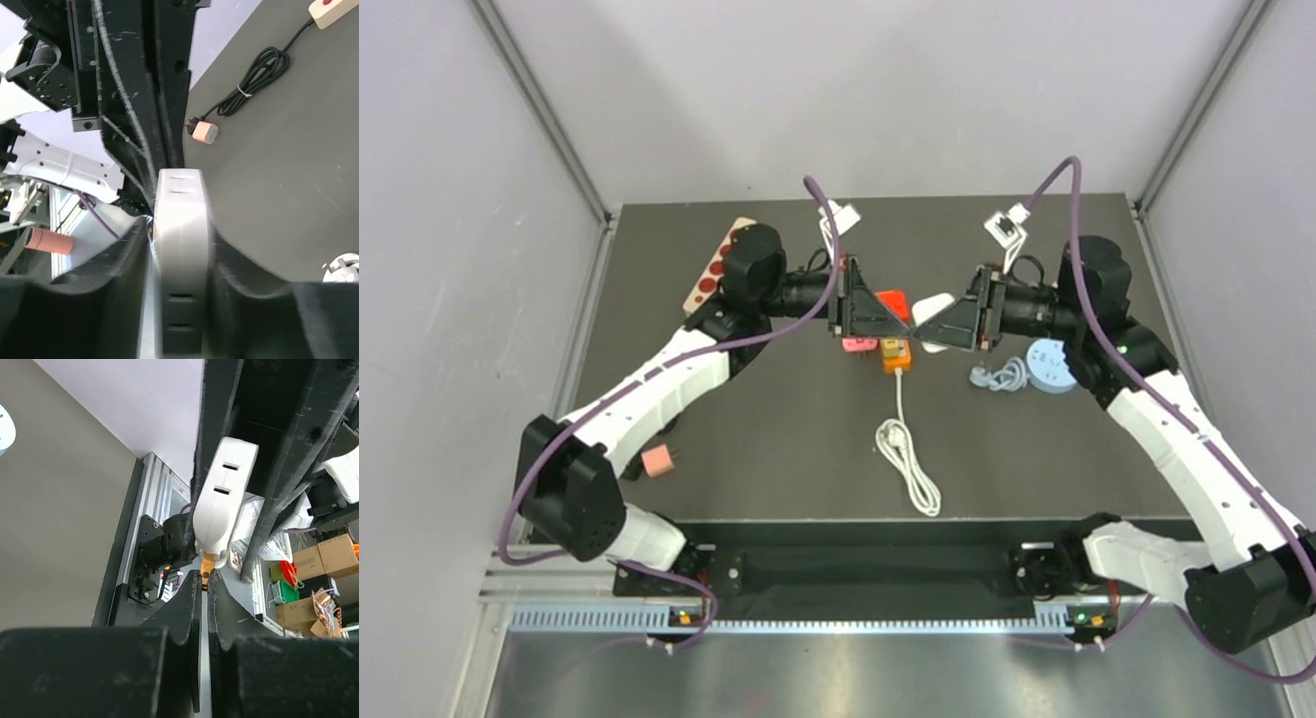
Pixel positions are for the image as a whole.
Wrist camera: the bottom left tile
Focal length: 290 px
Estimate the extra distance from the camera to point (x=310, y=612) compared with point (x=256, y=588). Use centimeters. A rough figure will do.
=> About 189 cm
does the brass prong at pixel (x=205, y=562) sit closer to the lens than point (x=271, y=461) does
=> Yes
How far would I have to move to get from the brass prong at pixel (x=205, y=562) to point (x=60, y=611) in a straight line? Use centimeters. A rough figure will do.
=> About 36 cm
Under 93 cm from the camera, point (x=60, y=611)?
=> Yes
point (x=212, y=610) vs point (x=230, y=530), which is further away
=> Point (x=230, y=530)
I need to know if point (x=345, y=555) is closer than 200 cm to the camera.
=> No
